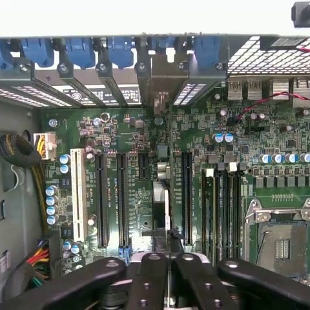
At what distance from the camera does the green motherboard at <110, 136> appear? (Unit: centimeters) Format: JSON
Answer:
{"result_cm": 24.3}
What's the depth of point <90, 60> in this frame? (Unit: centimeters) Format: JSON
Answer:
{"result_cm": 12.3}
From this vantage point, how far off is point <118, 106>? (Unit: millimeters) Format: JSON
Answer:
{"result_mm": 238}
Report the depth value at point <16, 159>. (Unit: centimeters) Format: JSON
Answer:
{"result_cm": 18.1}
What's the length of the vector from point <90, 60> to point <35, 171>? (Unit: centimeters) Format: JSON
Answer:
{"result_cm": 14.4}
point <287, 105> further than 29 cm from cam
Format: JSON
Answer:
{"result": false}
